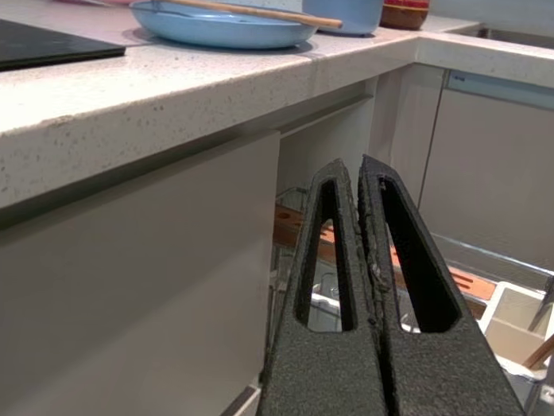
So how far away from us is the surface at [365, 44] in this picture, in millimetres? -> 620 mm
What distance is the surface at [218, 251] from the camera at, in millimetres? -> 496 mm
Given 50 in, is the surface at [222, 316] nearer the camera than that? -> yes
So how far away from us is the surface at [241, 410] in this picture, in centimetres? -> 64.4 cm
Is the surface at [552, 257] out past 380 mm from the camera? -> yes
